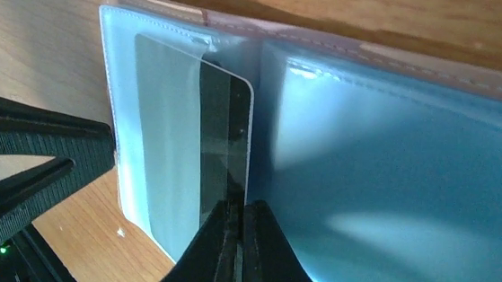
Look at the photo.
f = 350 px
measured fingertip distance to the card holder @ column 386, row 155 ... 43 millimetres
